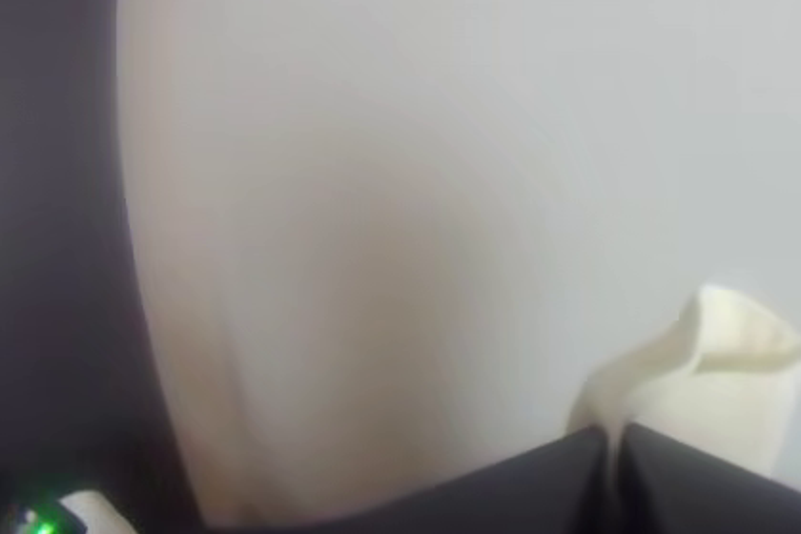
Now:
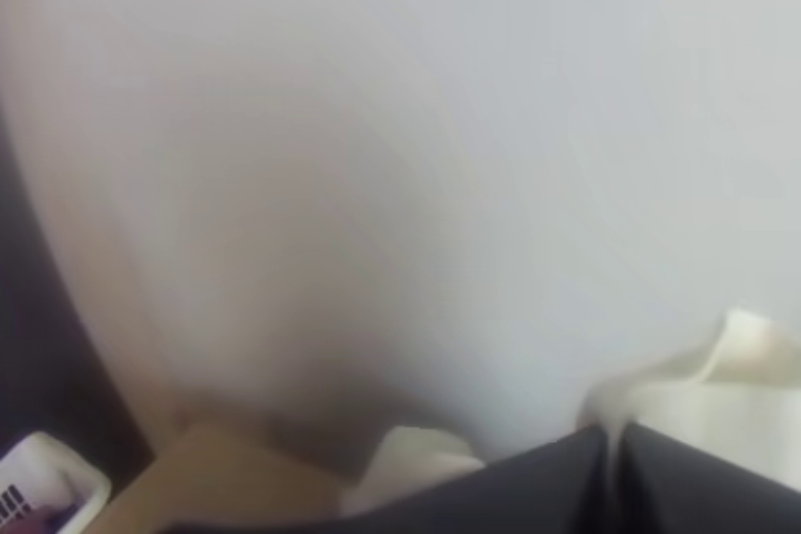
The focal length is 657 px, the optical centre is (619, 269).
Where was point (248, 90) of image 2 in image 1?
[420, 239]
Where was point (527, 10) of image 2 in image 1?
[787, 258]
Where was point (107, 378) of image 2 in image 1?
[172, 437]
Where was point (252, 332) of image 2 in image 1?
[360, 472]
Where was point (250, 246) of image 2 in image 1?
[383, 394]
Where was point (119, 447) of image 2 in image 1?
[168, 505]
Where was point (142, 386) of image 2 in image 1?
[210, 462]
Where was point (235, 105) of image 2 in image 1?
[399, 249]
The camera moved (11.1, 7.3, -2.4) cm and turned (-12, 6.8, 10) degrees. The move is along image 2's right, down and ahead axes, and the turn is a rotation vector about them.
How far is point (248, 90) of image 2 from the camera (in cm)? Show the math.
Match in image 1: (420, 239)
Lens distortion: too large to triangulate
Depth ≈ 57.2 cm
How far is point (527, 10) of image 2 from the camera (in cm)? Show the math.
Match in image 1: (787, 258)
Lens distortion: too large to triangulate
Depth ≈ 42.5 cm
